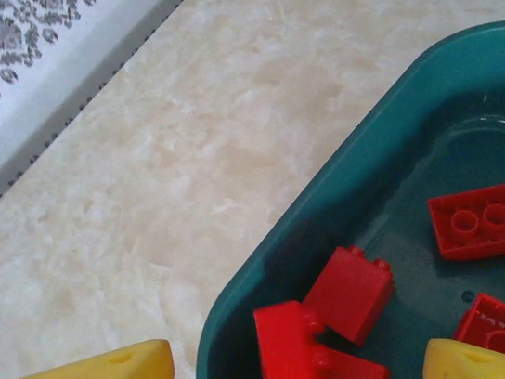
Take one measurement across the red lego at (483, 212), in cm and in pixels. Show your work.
Real size: about 3.6 cm
Edges: (479, 188), (492, 256)
Size in the image = sqrt((492 - 479)^2 + (256 - 188)^2) = 69 px
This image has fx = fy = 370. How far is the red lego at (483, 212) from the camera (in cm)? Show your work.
Depth = focal length * real size / size in the image = 370 * 3.6 / 69 = 19.3 cm
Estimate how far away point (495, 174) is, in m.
0.216
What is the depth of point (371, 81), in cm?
27.9
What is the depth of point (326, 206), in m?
0.188
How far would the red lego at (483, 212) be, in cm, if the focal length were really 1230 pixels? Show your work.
Depth = focal length * real size / size in the image = 1230 * 3.6 / 69 = 64.2 cm
